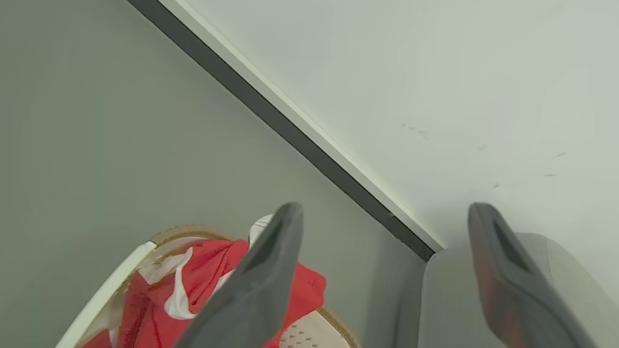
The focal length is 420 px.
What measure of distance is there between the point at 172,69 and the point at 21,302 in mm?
388

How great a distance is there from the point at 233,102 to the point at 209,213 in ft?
0.71

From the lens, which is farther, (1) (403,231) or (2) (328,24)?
(1) (403,231)

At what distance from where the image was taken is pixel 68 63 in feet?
1.89

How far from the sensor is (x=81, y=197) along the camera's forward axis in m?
0.51

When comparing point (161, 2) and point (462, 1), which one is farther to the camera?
point (161, 2)

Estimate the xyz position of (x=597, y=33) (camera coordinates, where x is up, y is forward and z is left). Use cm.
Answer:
(19.8, 52.1, -39.6)

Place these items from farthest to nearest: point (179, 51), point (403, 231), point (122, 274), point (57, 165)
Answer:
1. point (403, 231)
2. point (179, 51)
3. point (57, 165)
4. point (122, 274)

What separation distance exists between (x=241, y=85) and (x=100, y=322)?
0.42m

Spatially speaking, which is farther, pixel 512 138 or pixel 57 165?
pixel 512 138

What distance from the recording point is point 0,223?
1.476 ft

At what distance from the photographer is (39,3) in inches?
23.15

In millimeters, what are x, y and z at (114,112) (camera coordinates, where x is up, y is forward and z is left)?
(78, 590, 249)

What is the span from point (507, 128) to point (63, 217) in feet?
2.05

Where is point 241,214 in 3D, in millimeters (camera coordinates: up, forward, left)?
(-63, 652, 99)

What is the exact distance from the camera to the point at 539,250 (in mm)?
582

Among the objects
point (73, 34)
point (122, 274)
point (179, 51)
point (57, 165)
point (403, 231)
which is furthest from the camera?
point (403, 231)

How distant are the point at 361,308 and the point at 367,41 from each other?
0.45 m

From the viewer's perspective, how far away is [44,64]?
1.821 feet

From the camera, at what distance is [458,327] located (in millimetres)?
572

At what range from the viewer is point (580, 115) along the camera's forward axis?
1.962 ft

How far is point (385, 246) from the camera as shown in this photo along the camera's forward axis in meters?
0.85

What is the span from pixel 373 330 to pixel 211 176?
0.38 m
